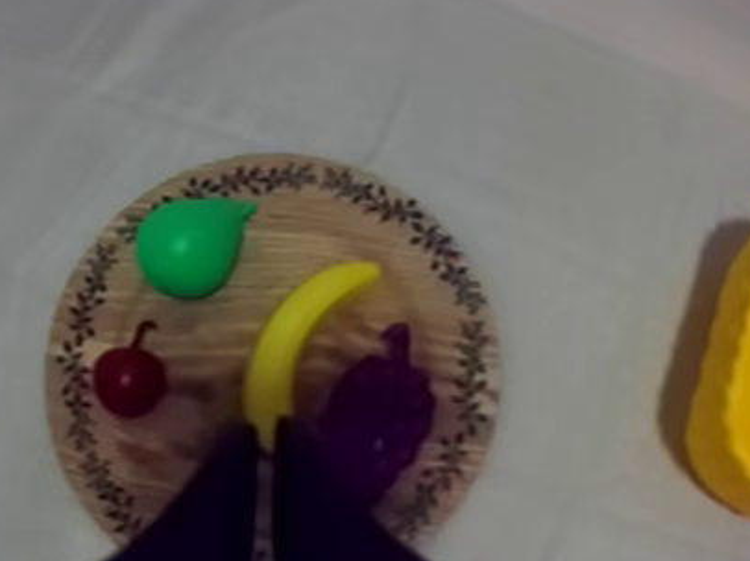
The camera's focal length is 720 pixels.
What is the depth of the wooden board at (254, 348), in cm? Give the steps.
Physical size ≈ 30.5 cm
Opposite edges: (48, 348), (495, 348)
Apparent size = 495 - 48 = 447 px
Distance = focal length * physical size / apparent size = 720 * 30.5 / 447 = 49.1 cm
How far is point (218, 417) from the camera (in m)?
0.470
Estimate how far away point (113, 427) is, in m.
0.467
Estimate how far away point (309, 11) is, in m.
0.561
